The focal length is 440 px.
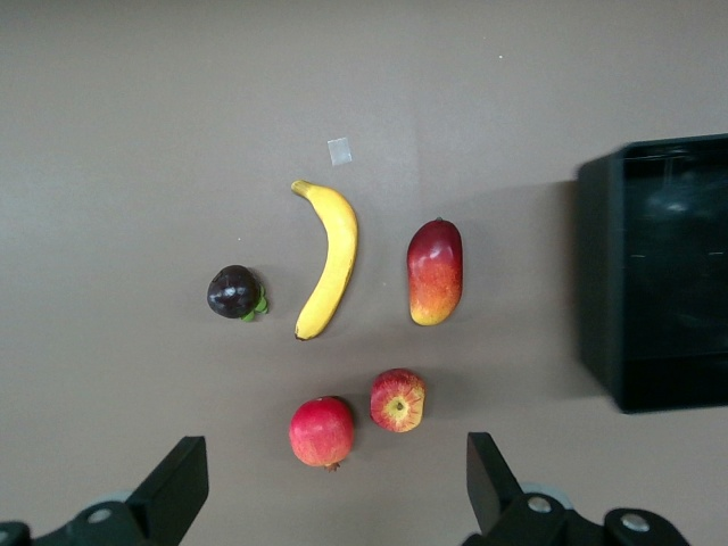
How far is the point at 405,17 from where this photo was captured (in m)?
0.50

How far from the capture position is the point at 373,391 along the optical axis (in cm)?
50.5

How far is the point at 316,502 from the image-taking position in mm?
578

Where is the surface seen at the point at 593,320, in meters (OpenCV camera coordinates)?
(0.251, 0.047, 0.488)

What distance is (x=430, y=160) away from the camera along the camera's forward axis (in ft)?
1.71

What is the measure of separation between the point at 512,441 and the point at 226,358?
0.38 meters

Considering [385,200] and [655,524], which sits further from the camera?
[385,200]

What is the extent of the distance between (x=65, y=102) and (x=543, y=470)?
75.0cm

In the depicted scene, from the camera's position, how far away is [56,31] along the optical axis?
526 mm

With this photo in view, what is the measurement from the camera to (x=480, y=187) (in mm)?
521

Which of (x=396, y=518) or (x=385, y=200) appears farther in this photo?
(x=396, y=518)

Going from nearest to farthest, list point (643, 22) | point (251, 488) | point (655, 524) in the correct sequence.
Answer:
point (655, 524)
point (643, 22)
point (251, 488)

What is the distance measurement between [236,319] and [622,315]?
47.4cm

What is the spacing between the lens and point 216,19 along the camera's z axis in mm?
514

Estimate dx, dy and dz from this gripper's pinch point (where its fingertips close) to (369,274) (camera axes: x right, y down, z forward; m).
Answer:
(0.012, -0.066, 0.376)

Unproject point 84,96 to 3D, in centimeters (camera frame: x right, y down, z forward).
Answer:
(-34.5, -22.2, 53.3)

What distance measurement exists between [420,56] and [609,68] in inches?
8.47

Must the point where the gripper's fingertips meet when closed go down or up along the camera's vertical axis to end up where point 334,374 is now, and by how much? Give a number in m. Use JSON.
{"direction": "down", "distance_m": 0.060}

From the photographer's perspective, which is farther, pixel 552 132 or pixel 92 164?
pixel 92 164

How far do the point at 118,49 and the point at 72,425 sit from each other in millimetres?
486

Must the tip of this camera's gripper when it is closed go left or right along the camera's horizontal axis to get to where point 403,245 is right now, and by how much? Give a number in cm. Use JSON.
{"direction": "right", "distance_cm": 5.3}

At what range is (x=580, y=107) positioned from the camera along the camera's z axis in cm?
50.4

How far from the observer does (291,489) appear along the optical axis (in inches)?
22.78

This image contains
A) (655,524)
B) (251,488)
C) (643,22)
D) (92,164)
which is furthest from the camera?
(251,488)

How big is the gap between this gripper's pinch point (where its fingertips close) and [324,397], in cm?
39.1

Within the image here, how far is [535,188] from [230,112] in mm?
374

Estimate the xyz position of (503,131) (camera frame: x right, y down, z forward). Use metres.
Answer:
(0.158, -0.171, 0.512)
